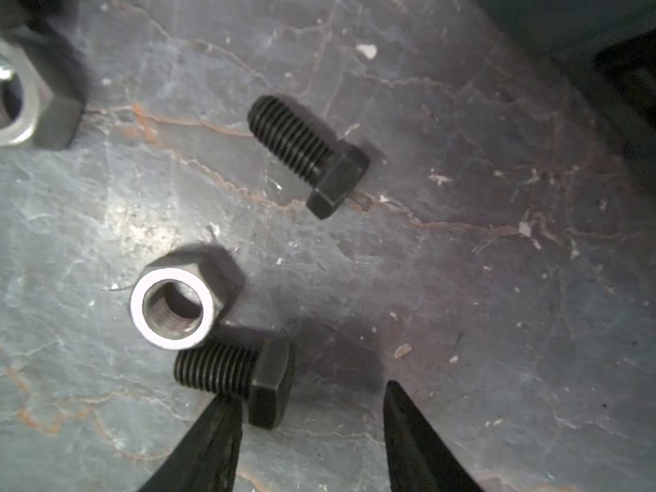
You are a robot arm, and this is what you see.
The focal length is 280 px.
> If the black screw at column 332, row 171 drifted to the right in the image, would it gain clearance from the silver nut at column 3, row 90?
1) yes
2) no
1) yes
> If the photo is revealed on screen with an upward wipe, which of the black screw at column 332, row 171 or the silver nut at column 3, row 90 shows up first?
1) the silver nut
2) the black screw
2) the black screw
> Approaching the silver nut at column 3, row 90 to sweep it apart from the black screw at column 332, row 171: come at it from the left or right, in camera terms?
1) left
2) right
2) right
